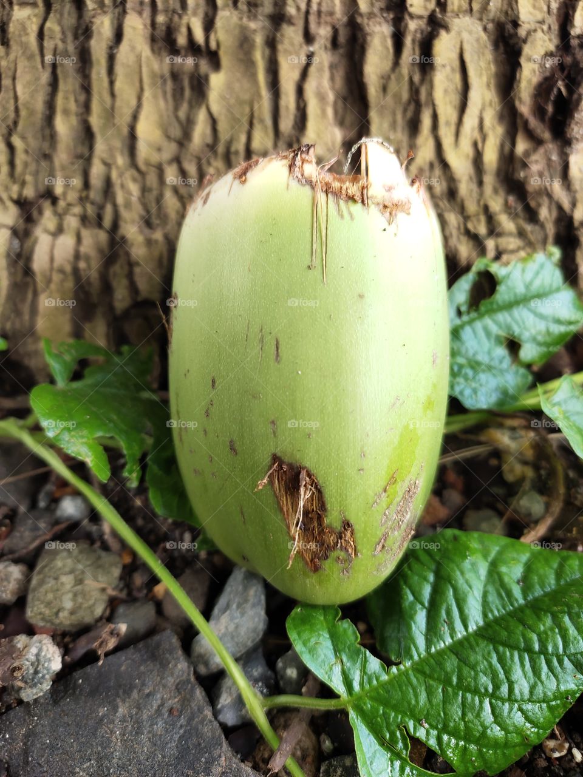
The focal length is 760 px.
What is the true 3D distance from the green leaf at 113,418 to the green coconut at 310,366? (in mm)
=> Somewhere around 126mm.
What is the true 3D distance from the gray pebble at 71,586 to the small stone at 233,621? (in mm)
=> Somewhere around 85mm.
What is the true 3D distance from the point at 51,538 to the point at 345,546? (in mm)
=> Somewhere around 172mm.
